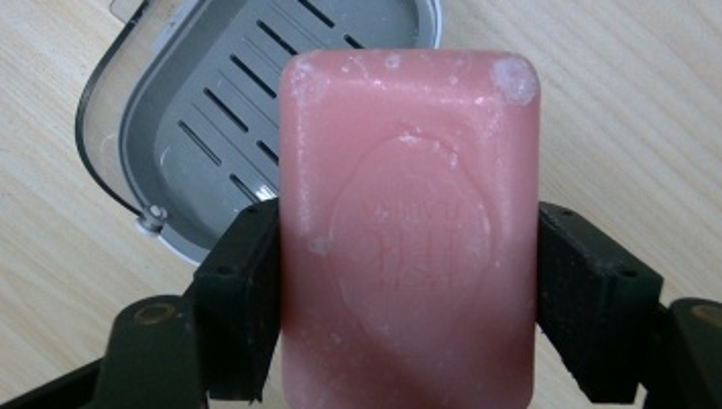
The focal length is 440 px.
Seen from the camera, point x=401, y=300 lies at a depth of 8.5 centimeters.
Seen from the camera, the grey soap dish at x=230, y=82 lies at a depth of 16.7 centimeters.
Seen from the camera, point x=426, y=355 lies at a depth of 8.6 centimeters.
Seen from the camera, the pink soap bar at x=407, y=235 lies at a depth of 8.3 centimeters.
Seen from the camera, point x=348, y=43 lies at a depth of 15.9 centimeters.
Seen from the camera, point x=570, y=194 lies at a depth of 19.6 centimeters.
